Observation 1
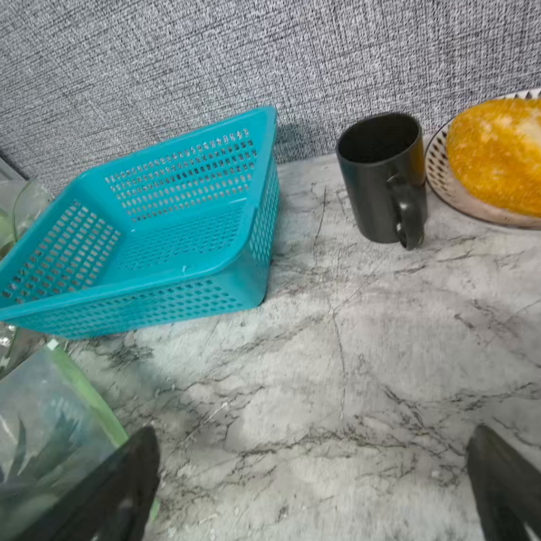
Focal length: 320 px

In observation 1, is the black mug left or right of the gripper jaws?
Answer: right
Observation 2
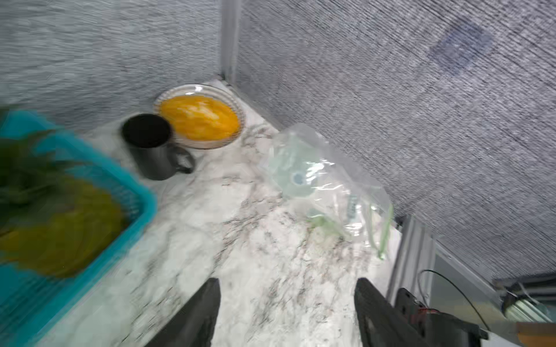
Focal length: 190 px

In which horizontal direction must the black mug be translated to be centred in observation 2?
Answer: right
